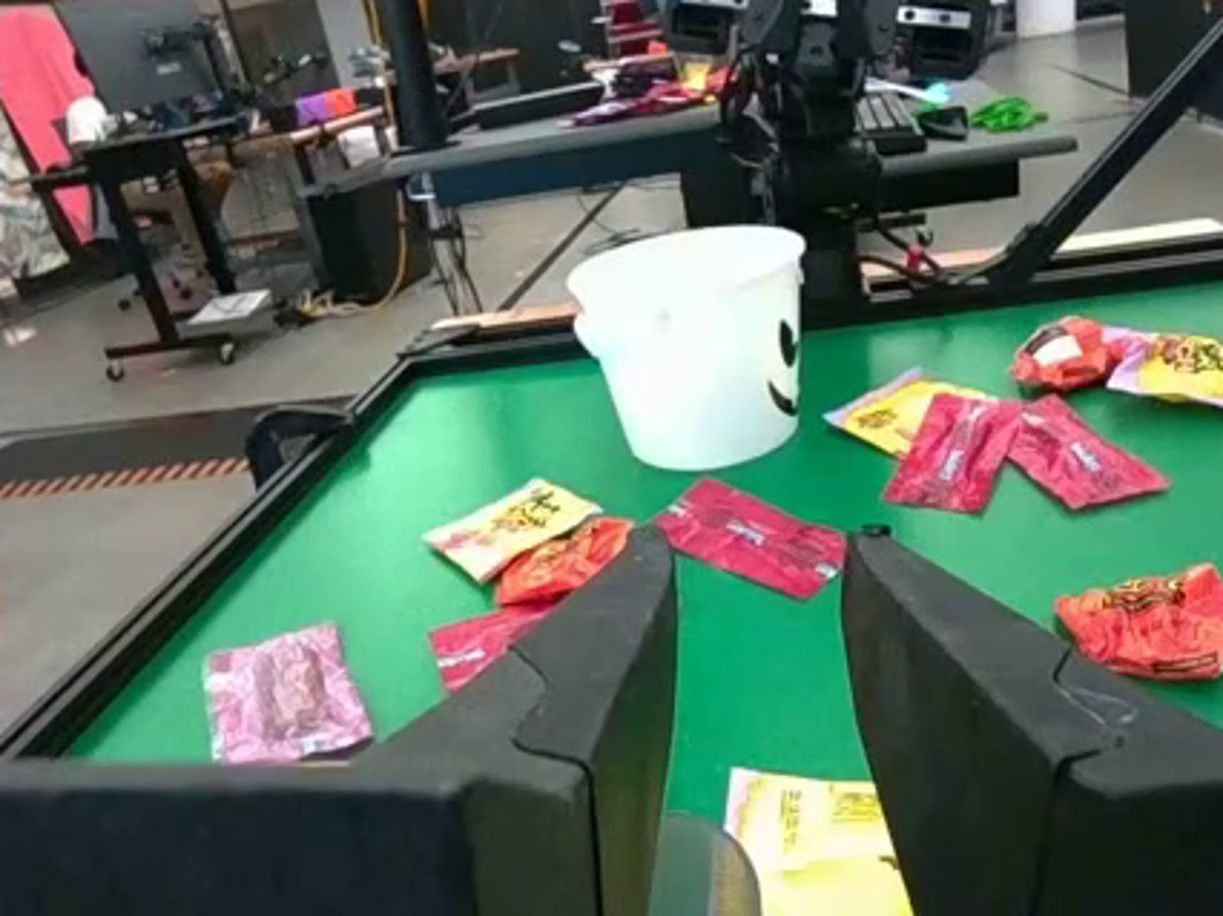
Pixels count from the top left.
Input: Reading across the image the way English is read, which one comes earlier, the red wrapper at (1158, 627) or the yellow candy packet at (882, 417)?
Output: The yellow candy packet.
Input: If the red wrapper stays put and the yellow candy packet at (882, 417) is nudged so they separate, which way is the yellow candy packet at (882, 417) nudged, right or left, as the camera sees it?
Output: Left.
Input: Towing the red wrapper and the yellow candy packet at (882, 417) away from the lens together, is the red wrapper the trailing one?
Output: Yes.
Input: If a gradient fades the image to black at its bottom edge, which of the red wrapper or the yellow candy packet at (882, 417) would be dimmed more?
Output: The red wrapper.
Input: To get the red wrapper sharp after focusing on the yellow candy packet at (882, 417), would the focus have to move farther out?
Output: No.
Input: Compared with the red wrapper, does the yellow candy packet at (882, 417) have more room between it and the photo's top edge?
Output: No.
